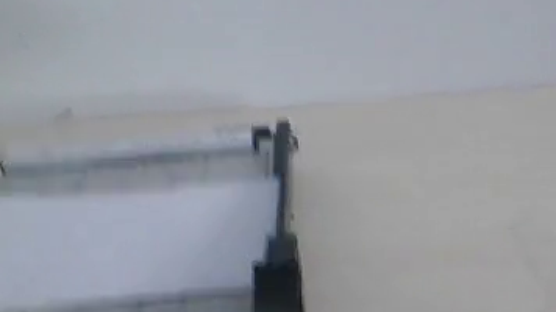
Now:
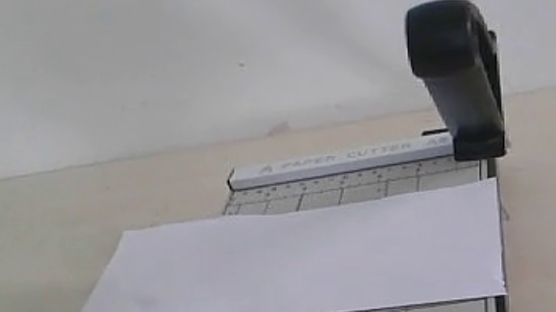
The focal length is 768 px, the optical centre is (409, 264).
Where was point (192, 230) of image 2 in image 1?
out of view
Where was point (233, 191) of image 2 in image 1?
[6, 173]
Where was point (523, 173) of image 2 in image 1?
[313, 174]
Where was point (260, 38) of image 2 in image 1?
[42, 17]
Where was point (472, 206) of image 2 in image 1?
[257, 202]
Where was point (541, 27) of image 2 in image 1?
[334, 38]
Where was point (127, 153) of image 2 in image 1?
out of view
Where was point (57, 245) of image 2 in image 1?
out of view
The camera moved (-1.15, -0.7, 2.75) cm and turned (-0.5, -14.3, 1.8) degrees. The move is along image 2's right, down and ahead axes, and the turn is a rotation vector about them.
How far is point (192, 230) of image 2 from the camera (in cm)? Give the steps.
Match in image 1: out of view, so can't triangulate
Depth ≈ 49.0 cm
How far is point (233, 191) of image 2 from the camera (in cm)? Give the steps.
Match in image 1: (6, 173)
Lens distortion: small
Without the rotation = (6, 173) rotated by (0.5, 14.3, -1.8) degrees = (224, 183)
Shift in x = 224 − 233 = -9 px, too small to triangulate
Depth ≈ 53.0 cm
